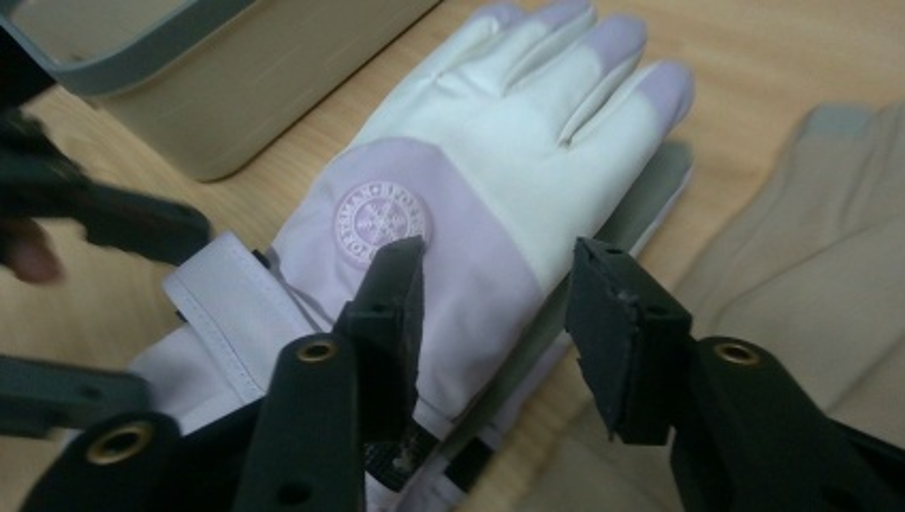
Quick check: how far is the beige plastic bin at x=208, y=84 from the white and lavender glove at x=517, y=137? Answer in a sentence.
It's about 7.0 inches.
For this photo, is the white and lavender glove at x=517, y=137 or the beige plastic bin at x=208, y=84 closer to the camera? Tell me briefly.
Looks like the white and lavender glove.
